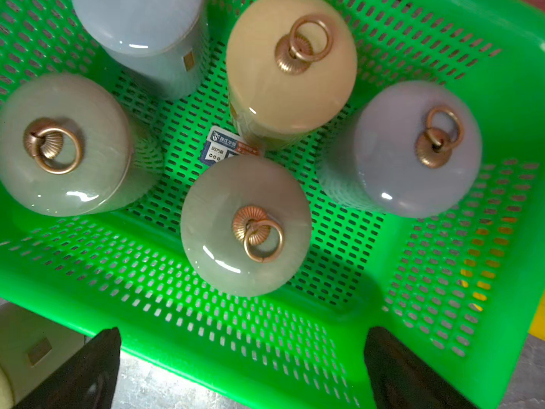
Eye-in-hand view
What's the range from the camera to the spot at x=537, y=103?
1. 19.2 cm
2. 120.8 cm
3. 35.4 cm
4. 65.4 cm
1
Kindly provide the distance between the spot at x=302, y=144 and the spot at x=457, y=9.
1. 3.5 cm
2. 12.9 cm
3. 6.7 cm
2
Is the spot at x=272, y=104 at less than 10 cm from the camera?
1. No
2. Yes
1
